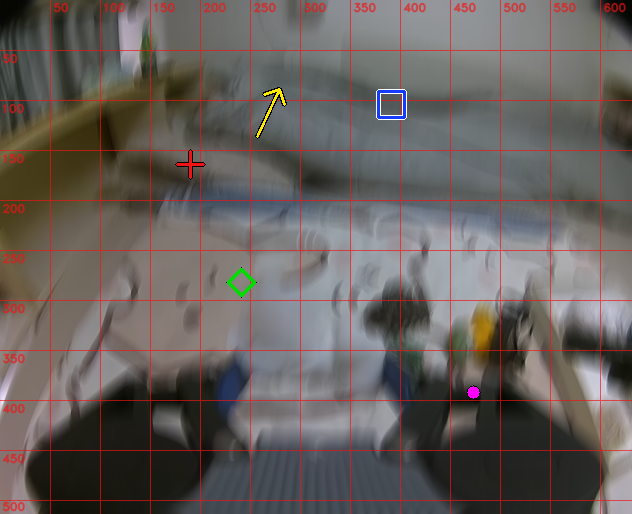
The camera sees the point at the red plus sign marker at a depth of 53.4 cm.
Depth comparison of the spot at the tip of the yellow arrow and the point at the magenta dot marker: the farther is the spot at the tip of the yellow arrow.
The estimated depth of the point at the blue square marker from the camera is 77.6 cm.
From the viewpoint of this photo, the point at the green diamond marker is 44.0 cm away.
